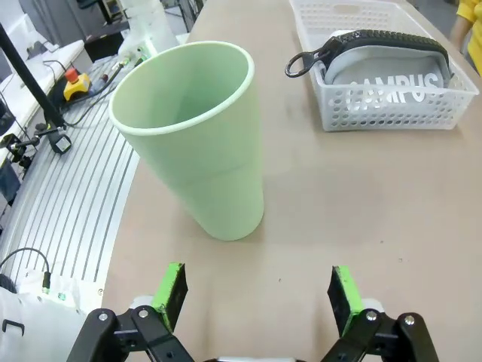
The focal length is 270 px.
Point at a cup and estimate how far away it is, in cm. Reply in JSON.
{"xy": [184, 108], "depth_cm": 21.2}
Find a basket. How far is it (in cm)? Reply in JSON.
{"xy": [350, 107], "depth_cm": 27.8}
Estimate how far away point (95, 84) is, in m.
0.741
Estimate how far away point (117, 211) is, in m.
0.478
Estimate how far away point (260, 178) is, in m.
0.218
